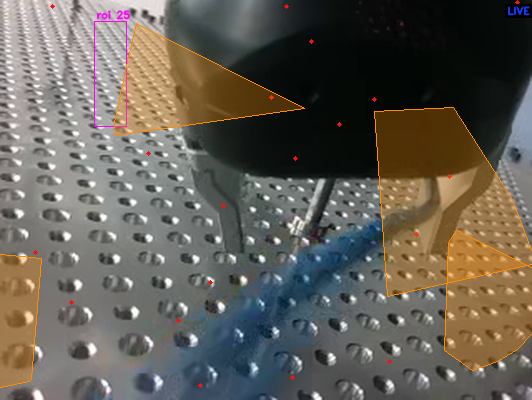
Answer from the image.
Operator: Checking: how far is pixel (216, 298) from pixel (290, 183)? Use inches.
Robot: 5.1
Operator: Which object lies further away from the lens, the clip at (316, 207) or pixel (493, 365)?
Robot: clip at (316, 207)
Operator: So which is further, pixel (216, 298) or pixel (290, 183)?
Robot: pixel (290, 183)
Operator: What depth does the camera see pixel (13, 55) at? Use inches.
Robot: 14.1
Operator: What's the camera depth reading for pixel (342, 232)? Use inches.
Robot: 9.8
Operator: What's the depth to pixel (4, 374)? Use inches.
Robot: 4.8
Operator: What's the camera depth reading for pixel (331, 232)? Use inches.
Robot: 9.7
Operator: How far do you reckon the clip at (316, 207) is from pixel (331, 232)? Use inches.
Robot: 0.7
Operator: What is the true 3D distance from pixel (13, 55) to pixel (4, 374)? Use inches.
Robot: 11.6
